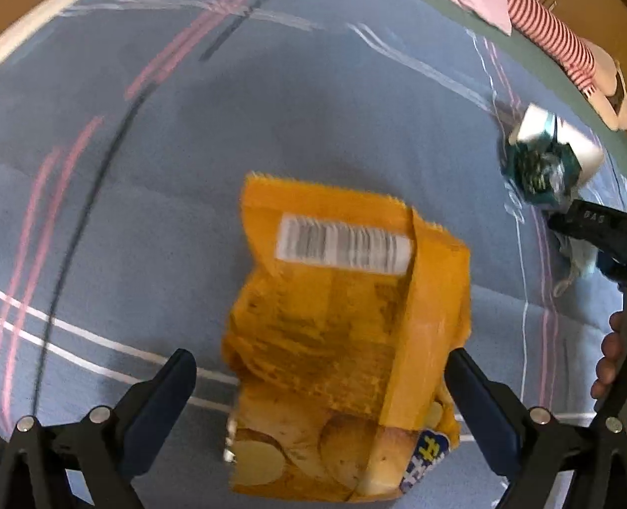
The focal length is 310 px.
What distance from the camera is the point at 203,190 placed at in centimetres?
15.0

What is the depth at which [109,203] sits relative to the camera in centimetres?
13.4

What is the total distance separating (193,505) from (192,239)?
13.1 centimetres

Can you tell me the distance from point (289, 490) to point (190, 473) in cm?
5.0

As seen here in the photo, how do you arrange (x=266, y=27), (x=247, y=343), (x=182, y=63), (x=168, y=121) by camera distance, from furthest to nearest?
1. (x=266, y=27)
2. (x=182, y=63)
3. (x=168, y=121)
4. (x=247, y=343)

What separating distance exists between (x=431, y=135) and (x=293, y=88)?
0.111 m

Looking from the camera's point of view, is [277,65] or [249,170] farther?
[277,65]

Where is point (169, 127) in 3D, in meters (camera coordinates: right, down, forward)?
(-0.086, -0.077, 0.158)

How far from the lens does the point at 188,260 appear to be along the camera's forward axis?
137mm

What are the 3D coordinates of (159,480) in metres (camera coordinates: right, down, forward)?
(-0.072, 0.103, 0.098)

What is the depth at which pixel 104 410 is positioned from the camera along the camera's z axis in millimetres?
61

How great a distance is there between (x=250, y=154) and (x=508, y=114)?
0.991 feet

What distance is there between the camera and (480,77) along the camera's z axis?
0.952 ft

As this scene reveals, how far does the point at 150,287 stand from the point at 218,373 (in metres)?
0.051

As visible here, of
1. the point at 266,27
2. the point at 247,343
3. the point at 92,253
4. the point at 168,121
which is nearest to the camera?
the point at 247,343

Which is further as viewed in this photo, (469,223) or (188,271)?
(469,223)

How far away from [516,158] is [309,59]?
198 millimetres

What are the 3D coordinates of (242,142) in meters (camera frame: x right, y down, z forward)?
(-0.041, -0.065, 0.166)

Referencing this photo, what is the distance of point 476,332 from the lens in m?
0.164

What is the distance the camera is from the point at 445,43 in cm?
30.0

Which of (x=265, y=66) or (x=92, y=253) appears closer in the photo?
(x=92, y=253)

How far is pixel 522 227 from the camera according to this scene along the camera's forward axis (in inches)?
8.31

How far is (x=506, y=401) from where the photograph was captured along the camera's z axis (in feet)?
0.222
